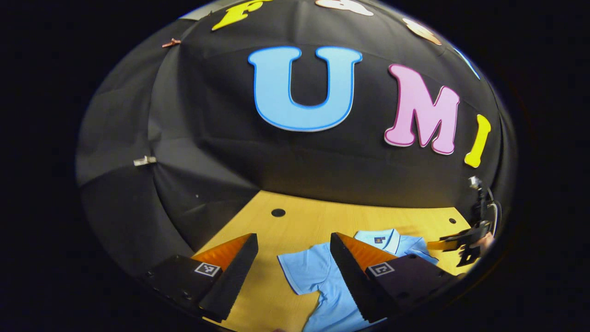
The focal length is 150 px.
Which one is more distant from the lens: point [345, 256] or point [288, 259]?
Answer: Point [288, 259]
Work out how far point [288, 259] is from point [317, 178].
Answer: 12.9 in
Tell me: point [259, 154] or point [228, 188], which is nearer the camera?
Answer: Point [259, 154]
